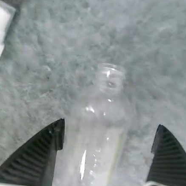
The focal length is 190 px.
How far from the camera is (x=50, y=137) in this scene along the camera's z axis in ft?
0.370

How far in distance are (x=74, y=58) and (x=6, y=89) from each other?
0.058m

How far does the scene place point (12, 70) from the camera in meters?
0.142

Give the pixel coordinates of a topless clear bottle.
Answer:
(103, 116)

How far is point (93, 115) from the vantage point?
16.0cm

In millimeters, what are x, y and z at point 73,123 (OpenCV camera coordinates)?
(-16, 26, 162)

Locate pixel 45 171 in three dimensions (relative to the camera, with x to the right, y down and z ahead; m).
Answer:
(-0.022, 0.037, 0.089)

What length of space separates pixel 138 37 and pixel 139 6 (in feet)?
0.067

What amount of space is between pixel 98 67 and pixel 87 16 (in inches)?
1.43

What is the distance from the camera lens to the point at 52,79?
146 millimetres

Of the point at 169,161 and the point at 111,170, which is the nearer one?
the point at 169,161

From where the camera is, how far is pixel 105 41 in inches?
5.45

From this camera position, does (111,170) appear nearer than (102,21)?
No

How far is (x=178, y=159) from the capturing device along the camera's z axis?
0.093 meters

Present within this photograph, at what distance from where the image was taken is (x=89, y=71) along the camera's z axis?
14.6 cm

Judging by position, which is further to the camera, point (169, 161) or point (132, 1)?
point (132, 1)

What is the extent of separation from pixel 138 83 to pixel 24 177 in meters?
0.105

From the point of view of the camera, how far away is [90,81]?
14.9cm
